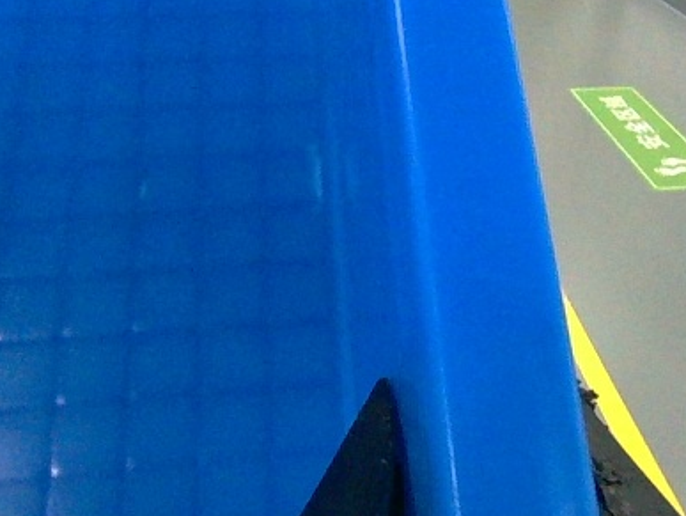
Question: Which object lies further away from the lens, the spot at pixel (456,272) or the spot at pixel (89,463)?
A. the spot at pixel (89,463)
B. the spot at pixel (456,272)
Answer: A

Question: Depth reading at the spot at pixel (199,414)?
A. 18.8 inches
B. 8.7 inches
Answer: B

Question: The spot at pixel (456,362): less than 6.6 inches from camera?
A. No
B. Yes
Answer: B

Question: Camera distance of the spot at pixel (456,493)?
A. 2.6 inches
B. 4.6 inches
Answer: A

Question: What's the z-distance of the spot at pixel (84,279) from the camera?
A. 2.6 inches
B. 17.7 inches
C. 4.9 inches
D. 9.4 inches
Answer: D

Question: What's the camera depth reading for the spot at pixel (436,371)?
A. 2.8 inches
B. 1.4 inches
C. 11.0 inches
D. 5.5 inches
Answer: A

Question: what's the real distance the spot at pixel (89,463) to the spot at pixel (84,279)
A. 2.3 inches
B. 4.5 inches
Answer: A

